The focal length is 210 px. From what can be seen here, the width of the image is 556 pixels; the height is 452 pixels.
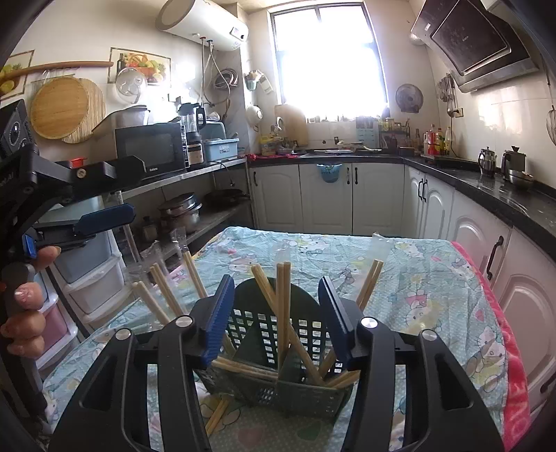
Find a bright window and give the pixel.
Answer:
[327,59]

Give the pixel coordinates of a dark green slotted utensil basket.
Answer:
[275, 351]

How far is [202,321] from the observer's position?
0.079 metres

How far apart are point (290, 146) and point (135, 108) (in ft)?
4.835

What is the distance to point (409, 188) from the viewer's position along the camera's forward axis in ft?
4.120

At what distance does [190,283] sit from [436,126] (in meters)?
2.282

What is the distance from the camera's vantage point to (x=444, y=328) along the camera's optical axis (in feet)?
0.787

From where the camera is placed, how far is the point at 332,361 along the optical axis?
0.187 metres

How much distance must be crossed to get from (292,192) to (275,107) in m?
1.000

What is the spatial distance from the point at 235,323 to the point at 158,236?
1114 millimetres

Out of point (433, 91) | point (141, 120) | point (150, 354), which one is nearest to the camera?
point (150, 354)

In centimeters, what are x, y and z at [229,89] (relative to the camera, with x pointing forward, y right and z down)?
(163.5, -43.2, -128.4)

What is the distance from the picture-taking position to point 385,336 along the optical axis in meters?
0.064

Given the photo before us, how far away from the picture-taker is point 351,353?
6.3 centimetres

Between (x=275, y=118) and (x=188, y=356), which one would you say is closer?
(x=188, y=356)

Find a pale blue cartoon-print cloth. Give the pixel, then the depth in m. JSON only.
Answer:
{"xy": [424, 278], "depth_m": 0.368}

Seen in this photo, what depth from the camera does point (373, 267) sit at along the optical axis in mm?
167

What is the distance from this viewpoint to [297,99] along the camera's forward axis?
76.80 inches

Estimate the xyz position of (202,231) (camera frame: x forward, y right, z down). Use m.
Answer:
(1.229, -0.443, 0.014)

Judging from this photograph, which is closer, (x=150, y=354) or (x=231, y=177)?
(x=150, y=354)
